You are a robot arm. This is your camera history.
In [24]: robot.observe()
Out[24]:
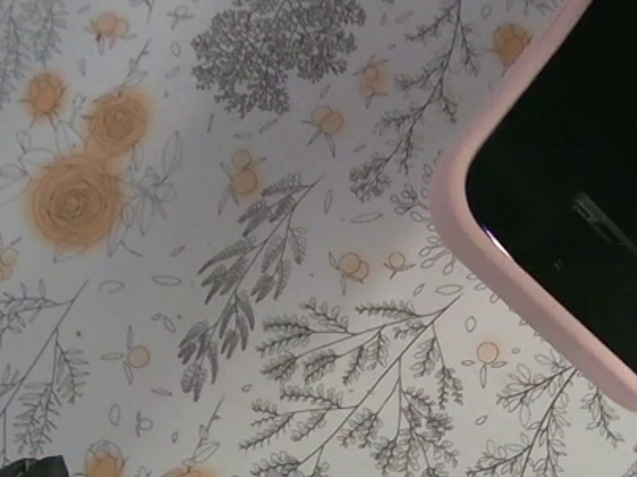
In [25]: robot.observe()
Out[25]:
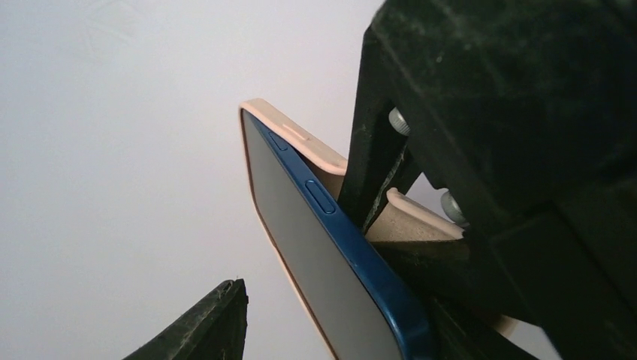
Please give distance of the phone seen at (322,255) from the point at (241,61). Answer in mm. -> 288
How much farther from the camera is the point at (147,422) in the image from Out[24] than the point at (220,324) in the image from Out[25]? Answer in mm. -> 218
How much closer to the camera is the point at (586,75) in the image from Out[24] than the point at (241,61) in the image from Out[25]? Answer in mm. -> 197
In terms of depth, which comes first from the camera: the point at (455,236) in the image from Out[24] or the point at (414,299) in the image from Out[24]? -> point at (455,236) in the image from Out[24]
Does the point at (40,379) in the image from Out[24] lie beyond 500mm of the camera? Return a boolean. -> false
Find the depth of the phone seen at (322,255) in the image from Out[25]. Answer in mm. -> 108
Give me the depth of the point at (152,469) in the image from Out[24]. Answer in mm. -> 287
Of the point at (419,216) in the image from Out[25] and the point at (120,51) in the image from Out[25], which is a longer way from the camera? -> point at (120,51) in the image from Out[25]
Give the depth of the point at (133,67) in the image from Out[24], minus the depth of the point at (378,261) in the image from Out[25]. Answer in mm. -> 245
